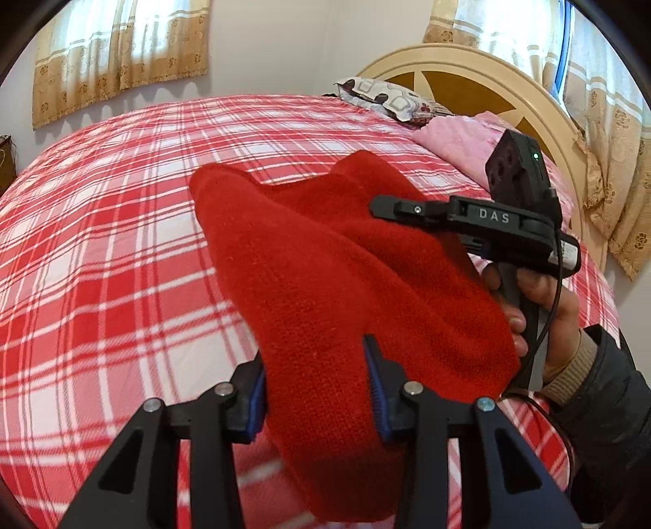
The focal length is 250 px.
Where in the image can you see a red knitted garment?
[326, 265]

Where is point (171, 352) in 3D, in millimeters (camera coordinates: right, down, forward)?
(-104, 52, 148)

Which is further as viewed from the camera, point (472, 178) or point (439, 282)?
point (472, 178)

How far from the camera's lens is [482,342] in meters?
0.132

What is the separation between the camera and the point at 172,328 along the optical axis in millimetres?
160

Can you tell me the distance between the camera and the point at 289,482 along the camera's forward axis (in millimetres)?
107

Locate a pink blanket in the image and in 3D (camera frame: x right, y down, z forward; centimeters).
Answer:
(460, 138), at (43.0, -42.1, 57.9)

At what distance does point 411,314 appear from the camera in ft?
0.454

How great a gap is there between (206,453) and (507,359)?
0.562 feet

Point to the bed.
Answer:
(102, 204)

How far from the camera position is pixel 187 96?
1321mm

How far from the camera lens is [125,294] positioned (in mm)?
168

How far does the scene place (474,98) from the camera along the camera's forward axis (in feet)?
2.451

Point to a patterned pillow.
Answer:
[387, 98]

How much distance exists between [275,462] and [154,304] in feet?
0.487

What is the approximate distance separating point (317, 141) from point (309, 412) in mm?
523

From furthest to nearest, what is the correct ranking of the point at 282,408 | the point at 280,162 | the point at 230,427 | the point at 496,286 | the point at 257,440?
the point at 280,162
the point at 496,286
the point at 257,440
the point at 282,408
the point at 230,427

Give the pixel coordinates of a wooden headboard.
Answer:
(468, 77)

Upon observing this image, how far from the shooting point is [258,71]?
4.695 feet

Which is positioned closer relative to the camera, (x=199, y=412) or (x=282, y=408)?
(x=199, y=412)

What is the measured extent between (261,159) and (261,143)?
89 millimetres

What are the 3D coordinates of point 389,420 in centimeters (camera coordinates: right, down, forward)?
(2.2, 4.4, 6.5)
